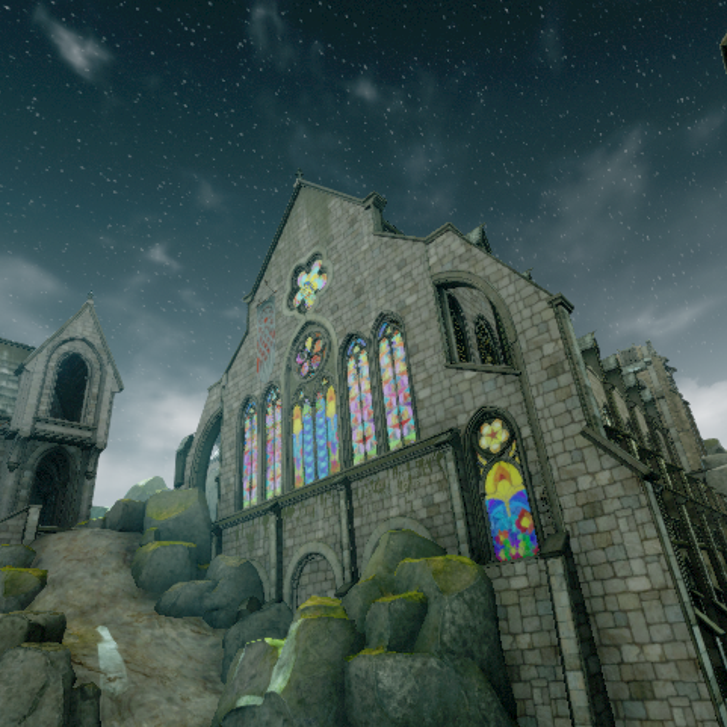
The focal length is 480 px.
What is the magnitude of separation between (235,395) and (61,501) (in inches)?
511

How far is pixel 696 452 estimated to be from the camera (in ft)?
162

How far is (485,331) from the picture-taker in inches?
977

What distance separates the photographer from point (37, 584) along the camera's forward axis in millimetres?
20839

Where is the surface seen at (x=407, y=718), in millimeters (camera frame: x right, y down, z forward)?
(1078, 8649, 11060)

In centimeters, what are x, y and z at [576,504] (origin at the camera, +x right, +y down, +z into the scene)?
(647, 426, 1380)

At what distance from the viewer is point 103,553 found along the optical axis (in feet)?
76.5

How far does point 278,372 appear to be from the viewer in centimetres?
2790

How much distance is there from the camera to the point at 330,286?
1055 inches

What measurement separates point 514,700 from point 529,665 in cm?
107

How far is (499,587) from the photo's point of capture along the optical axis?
14208 millimetres

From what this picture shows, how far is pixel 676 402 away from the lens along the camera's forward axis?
2072 inches

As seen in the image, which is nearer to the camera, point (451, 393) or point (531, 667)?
point (531, 667)

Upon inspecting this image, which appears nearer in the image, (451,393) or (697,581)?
(451,393)

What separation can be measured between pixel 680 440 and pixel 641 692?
4796 centimetres

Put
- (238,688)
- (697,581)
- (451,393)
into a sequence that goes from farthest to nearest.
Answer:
(697,581) → (451,393) → (238,688)

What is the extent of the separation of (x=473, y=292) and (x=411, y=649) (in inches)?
690

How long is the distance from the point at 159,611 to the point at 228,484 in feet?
29.2

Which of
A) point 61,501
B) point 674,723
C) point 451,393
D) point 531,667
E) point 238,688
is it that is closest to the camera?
point 674,723

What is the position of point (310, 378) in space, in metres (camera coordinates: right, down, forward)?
(-2.65, 0.86, 25.62)

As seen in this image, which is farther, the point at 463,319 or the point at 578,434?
the point at 463,319

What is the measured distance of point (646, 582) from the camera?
11.8 m

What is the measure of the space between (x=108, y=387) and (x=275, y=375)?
12.0 metres
